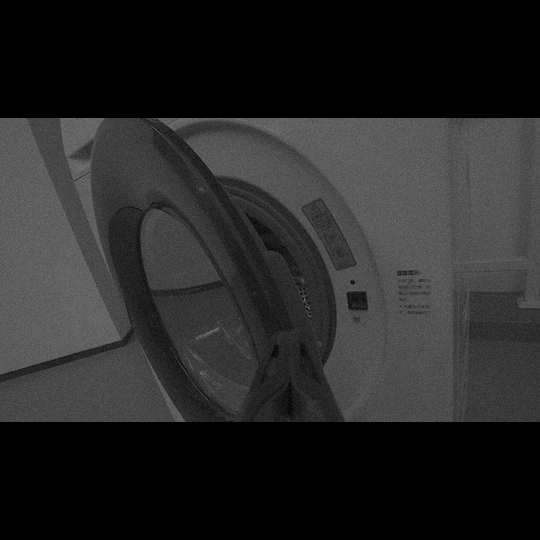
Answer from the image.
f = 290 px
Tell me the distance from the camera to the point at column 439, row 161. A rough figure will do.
That's 23 centimeters.
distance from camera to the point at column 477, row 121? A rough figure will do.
I'd estimate 87 centimeters.
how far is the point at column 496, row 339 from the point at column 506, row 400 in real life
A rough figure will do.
It comes to 28 centimeters.
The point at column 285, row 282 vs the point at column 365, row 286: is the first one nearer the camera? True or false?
True
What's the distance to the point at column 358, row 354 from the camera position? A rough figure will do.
Maybe 35 centimeters.
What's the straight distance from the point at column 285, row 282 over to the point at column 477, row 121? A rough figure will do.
I get 104 centimeters.
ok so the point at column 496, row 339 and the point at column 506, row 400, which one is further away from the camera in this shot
The point at column 496, row 339 is further away.
